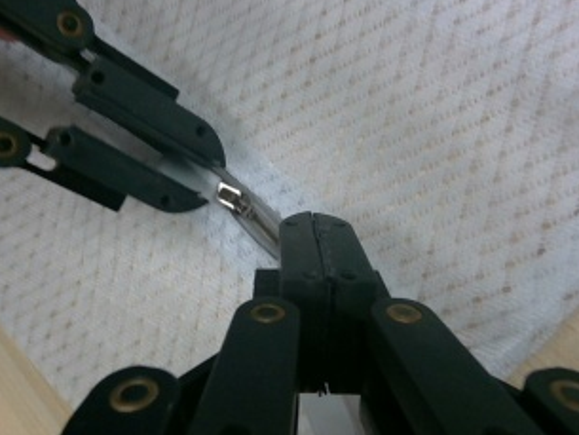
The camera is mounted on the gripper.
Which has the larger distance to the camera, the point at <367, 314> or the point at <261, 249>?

The point at <261, 249>

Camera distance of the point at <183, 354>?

4.8 inches

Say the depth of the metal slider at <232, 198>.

4.6 inches

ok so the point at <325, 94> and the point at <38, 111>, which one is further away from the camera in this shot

The point at <38, 111>

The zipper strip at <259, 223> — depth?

4.4 inches

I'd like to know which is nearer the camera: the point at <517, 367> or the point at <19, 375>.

The point at <517, 367>

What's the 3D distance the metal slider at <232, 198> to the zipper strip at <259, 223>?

0.4 inches

